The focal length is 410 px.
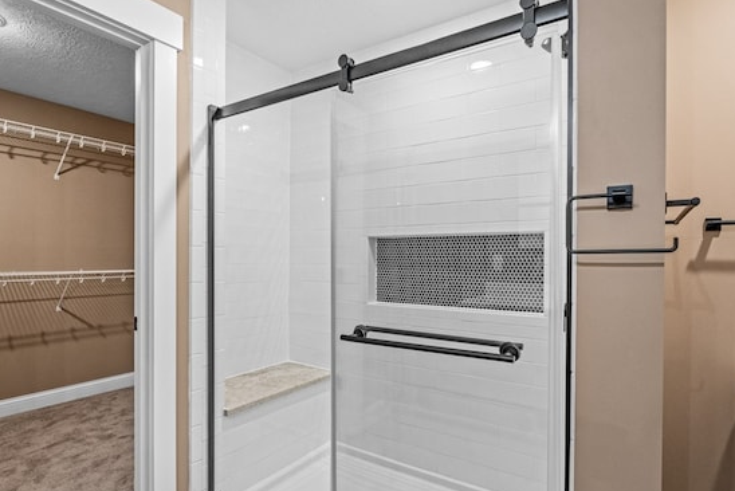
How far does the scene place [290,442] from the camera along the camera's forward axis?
7.06ft

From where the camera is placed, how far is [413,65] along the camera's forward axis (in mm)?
1475

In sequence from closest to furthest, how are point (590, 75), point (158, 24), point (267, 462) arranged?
point (590, 75) → point (158, 24) → point (267, 462)

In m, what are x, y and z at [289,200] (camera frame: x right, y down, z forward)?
(-0.47, -0.27, 2.50)

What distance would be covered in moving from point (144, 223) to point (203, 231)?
0.26m

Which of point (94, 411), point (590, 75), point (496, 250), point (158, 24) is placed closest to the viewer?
point (590, 75)

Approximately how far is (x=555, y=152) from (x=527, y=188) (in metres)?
0.14

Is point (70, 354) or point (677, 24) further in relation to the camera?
point (70, 354)

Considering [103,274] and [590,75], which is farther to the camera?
[103,274]

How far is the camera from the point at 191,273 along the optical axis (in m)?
1.89

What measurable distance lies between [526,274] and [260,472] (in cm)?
164

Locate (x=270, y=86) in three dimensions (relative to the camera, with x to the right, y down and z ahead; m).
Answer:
(-0.68, -1.11, 2.96)

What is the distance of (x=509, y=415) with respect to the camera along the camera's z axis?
1.46 metres

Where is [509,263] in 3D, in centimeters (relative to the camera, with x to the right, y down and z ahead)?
(48, 6, 137)

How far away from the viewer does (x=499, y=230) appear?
1.39 m

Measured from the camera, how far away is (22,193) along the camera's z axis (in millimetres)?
3441

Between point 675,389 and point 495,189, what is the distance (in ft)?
3.69

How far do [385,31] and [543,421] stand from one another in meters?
2.26

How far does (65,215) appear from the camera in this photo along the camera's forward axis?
145 inches

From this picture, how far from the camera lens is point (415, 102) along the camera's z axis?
4.97 ft

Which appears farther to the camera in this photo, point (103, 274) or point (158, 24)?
point (103, 274)

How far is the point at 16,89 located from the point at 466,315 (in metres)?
3.87

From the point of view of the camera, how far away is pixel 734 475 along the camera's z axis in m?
1.47
